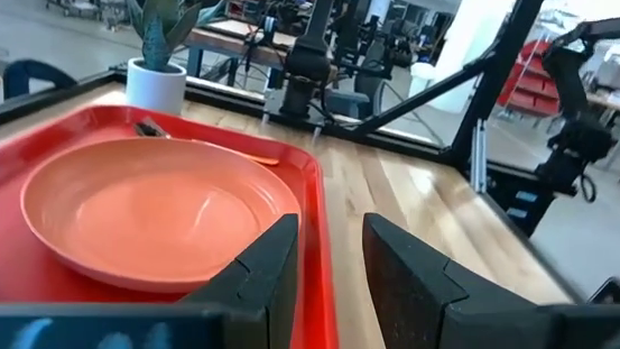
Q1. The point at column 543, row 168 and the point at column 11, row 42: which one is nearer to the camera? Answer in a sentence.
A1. The point at column 543, row 168 is closest.

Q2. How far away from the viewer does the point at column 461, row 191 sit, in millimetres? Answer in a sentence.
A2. That's 673 mm.

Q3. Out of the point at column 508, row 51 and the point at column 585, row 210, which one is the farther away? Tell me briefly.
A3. The point at column 585, row 210.

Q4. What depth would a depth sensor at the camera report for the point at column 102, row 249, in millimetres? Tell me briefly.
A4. Maybe 307 mm.

